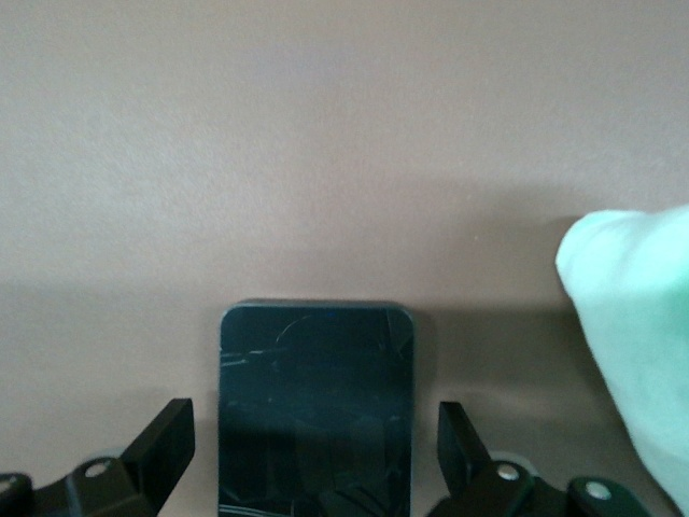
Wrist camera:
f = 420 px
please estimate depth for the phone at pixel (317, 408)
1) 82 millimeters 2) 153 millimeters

2

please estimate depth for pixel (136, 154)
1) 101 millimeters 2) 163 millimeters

2

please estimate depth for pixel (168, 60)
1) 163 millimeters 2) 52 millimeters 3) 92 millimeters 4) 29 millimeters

1

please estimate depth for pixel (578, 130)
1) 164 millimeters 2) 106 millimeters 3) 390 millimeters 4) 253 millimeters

1

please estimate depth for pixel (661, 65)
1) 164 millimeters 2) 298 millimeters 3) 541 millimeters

1

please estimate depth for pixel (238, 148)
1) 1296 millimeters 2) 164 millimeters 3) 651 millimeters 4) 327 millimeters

2

